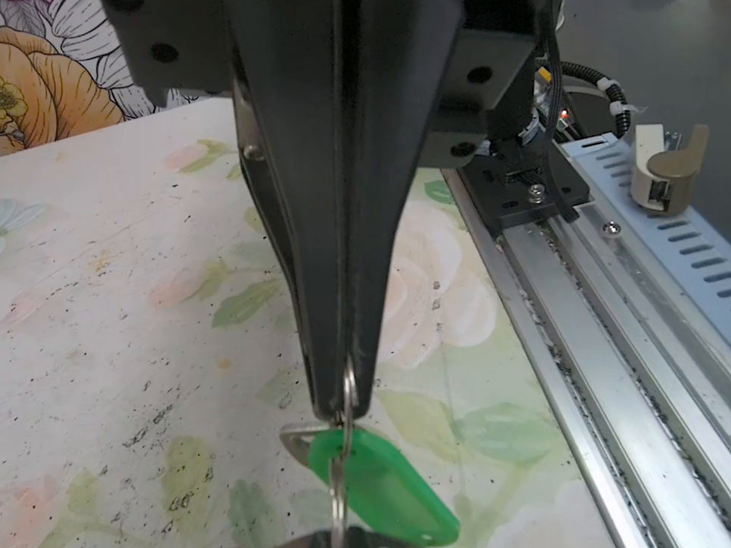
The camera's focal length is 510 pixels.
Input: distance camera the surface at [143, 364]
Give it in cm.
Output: Somewhere near 32.0 centimetres.
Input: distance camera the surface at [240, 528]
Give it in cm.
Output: Somewhere near 23.7 centimetres.
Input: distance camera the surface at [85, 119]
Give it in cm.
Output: Somewhere near 66.5 centimetres.
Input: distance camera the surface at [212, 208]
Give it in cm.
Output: Somewhere near 42.8 centimetres.
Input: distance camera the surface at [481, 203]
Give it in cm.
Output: Somewhere near 35.4 centimetres.
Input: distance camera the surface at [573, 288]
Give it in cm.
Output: Somewhere near 30.3 centimetres.
